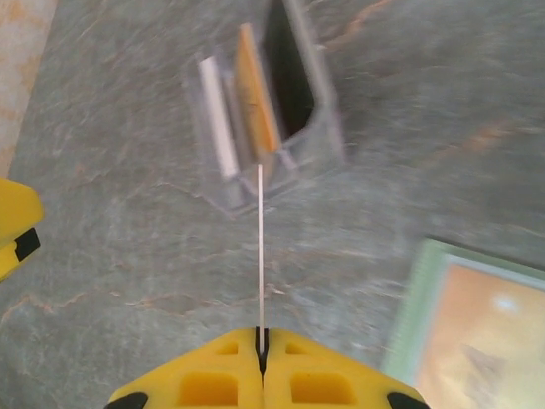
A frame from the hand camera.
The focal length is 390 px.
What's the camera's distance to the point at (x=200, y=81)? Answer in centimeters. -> 25.6cm
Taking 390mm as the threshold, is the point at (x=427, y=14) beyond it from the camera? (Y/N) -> N
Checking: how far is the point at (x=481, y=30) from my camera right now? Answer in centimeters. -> 21.0cm
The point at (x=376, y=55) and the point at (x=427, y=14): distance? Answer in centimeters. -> 3.5cm
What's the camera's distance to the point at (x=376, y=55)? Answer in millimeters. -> 242mm
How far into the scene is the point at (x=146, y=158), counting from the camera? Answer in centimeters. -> 34.9cm
